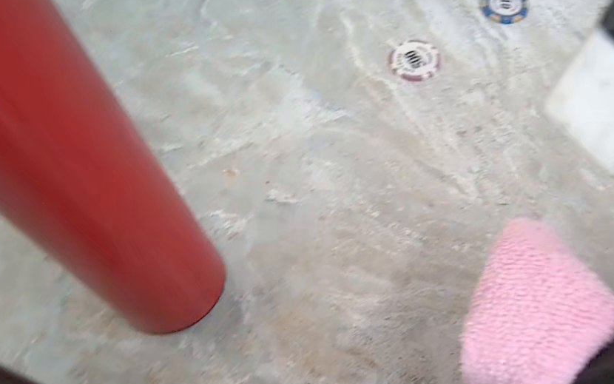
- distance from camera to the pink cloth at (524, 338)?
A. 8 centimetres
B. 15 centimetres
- B
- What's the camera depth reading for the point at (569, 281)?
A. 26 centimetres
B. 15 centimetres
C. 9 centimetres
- B
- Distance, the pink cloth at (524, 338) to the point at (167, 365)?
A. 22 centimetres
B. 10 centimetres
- A
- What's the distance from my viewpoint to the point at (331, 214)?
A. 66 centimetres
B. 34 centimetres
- B
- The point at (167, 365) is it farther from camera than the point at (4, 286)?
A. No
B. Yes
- A
